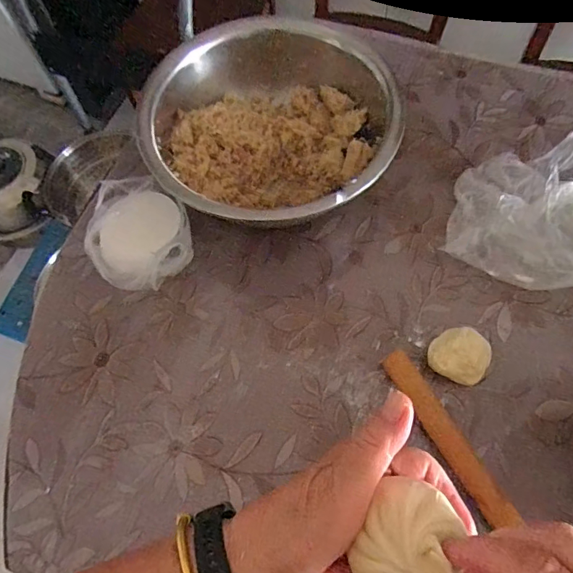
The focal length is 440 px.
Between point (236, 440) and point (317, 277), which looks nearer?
point (236, 440)

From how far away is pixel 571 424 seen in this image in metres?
0.49

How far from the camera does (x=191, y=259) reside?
1.842 feet

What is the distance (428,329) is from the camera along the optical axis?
1.730ft

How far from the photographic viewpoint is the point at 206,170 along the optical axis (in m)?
0.56

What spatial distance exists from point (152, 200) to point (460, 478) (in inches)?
19.10

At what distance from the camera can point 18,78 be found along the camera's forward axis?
1764 millimetres

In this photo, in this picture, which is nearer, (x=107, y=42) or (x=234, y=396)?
(x=234, y=396)

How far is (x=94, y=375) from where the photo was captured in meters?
0.53

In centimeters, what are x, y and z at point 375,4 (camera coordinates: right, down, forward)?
(25.2, -80.1, 125.9)

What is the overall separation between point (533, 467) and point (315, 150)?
1.511ft

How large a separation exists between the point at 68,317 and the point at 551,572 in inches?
21.24

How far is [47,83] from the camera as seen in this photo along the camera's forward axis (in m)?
1.72

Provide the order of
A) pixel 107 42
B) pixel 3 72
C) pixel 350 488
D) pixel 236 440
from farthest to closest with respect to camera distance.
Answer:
pixel 3 72, pixel 107 42, pixel 236 440, pixel 350 488

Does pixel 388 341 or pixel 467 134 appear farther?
pixel 467 134

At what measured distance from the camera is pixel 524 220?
1.732ft

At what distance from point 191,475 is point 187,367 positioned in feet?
0.39

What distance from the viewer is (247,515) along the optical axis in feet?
0.78

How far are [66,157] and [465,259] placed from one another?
1.23m

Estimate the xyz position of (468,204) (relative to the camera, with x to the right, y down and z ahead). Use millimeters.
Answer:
(225, -101, 548)

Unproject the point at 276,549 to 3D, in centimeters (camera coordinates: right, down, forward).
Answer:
(-0.5, 13.0, 22.0)

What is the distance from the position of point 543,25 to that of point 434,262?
103.7 centimetres

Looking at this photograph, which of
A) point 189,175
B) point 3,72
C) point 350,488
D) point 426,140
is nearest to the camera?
point 350,488
